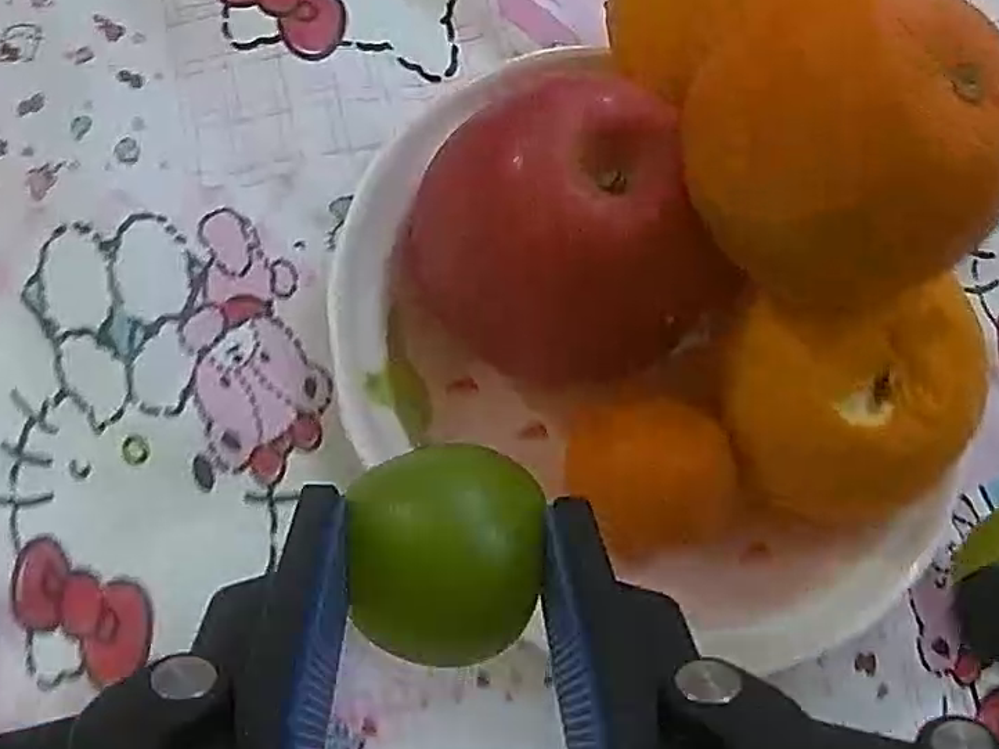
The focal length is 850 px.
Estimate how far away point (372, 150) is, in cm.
26.9
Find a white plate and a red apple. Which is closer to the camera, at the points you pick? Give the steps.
White plate: pixel (357, 272), depth ≈ 23.0 cm
Red apple: pixel (554, 230), depth ≈ 19.4 cm
Comparison: 19.4 < 23.0
Closer to the camera: red apple
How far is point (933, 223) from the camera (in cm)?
14.0
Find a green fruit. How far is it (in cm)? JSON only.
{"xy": [444, 554], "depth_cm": 11.3}
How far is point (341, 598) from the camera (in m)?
0.108
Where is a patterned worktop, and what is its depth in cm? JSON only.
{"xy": [47, 188], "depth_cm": 24.4}
